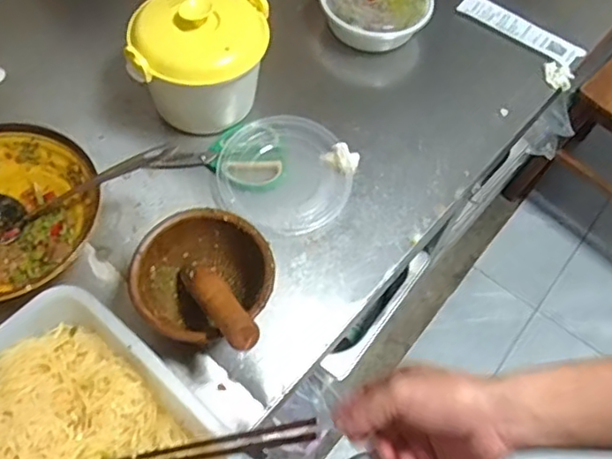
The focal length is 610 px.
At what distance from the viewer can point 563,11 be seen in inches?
49.78

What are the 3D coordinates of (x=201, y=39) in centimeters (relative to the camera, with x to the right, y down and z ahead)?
(-12.8, -23.3, 73.7)

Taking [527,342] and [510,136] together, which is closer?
[510,136]

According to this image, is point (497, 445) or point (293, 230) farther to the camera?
point (293, 230)

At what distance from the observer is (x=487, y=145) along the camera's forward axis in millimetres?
871

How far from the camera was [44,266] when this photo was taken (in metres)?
0.669

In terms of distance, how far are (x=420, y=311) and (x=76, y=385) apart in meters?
1.077

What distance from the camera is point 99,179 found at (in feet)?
2.342

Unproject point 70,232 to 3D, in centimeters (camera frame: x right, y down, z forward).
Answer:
(-27.4, 0.4, 69.4)

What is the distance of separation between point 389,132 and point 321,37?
23.0 cm

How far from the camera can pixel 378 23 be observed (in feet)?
2.987

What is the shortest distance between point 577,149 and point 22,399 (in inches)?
69.23

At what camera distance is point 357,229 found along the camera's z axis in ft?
2.547

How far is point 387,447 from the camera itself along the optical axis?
0.466 m

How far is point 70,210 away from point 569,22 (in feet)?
3.557

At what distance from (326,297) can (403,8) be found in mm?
477

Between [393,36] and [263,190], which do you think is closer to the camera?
[263,190]

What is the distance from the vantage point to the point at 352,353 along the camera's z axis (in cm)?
90.6

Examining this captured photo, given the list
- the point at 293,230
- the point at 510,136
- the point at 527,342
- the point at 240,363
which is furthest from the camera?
the point at 527,342

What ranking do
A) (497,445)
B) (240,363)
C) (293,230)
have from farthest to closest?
(293,230) > (240,363) > (497,445)

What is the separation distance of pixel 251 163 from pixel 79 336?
0.307 meters

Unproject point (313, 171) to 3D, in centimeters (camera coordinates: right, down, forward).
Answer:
(1.0, -7.7, 80.8)

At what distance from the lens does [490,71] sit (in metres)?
0.917
